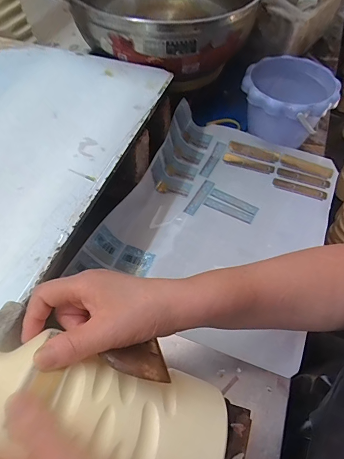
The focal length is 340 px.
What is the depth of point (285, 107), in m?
0.553
